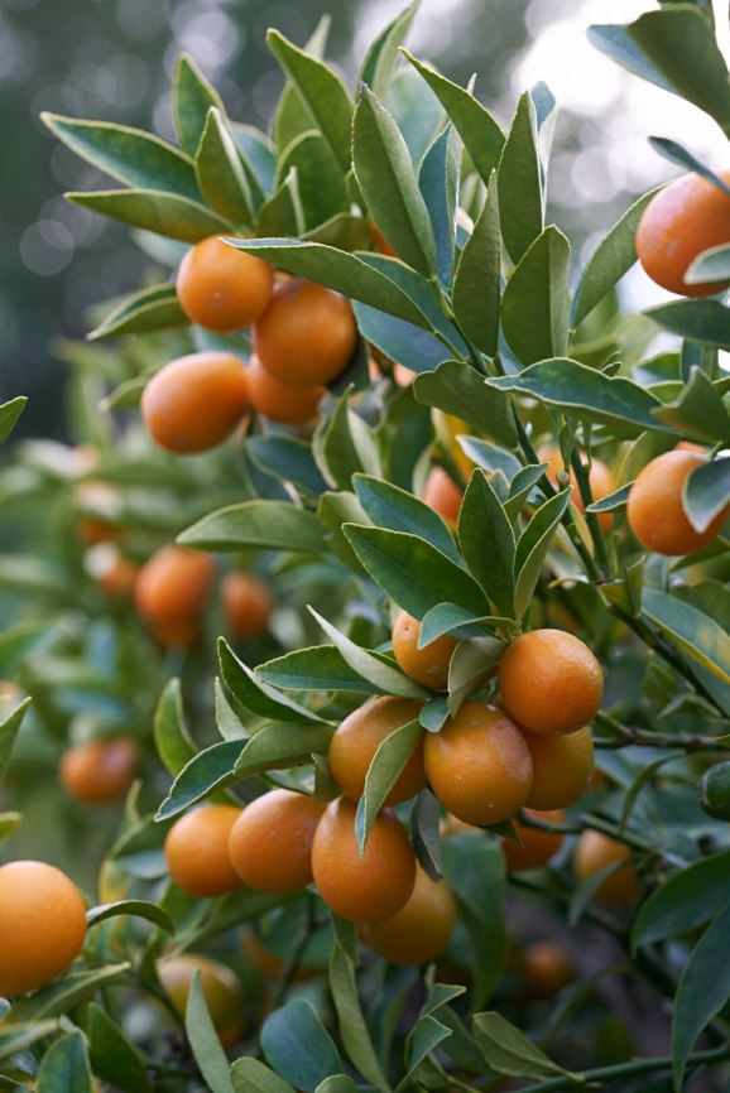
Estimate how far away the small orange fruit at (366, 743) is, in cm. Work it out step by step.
Endpoints: (389, 697), (389, 806)
Real size: about 2.8 cm
Apparent size = 806 - 697 = 109 px
Focal length: about 3120 px
Distance from the camera = focal length * real size / apparent size = 3120 * 2.8 / 109 = 80.1 cm
